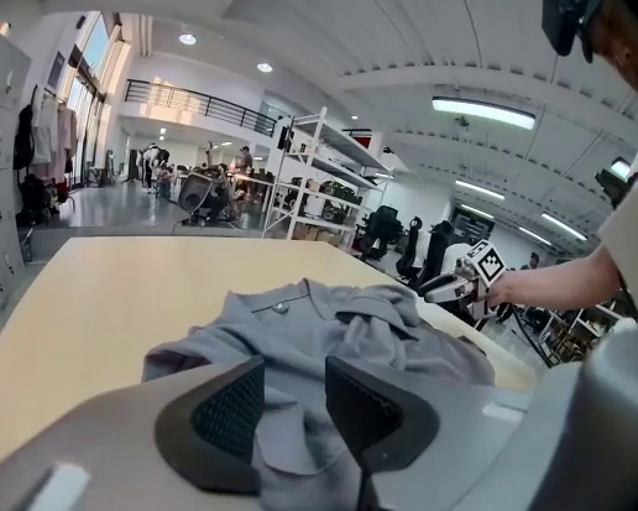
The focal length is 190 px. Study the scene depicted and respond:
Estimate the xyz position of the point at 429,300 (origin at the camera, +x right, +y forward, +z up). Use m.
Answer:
(0.248, 0.386, -0.095)

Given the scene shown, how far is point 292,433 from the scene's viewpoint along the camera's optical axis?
5.12 inches

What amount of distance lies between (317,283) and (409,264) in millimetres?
2507

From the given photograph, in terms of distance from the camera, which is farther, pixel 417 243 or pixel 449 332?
pixel 417 243

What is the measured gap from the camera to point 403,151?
4320mm

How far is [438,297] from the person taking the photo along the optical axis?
38.0cm

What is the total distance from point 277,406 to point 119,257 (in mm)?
458

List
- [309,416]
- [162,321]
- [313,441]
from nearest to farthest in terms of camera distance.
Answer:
[313,441], [309,416], [162,321]

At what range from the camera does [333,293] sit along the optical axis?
42.8 centimetres

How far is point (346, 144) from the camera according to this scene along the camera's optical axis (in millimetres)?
2515

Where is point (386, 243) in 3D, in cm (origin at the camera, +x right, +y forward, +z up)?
(109.6, 300.4, 20.6)

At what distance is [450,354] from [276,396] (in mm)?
359

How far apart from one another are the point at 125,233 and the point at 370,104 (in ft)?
13.46

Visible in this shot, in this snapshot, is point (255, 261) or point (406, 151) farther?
point (406, 151)

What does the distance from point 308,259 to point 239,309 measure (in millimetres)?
417

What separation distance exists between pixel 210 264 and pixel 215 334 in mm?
285

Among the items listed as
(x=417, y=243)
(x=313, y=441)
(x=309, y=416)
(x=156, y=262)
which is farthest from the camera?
(x=417, y=243)

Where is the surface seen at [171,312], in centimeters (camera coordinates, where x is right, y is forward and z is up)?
(-22.7, 22.7, -8.7)

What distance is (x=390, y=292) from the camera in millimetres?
391

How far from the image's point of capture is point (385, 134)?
3.51 m

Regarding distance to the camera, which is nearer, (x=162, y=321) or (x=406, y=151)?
(x=162, y=321)

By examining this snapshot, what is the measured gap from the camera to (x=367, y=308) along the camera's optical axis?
0.32m

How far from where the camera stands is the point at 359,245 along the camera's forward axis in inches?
121.13
